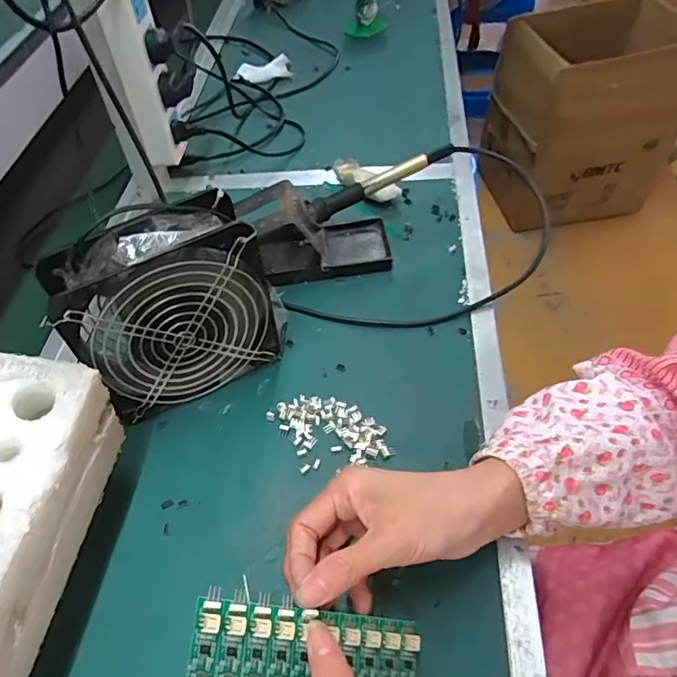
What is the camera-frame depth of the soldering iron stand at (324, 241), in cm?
48.9
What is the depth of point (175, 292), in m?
0.362
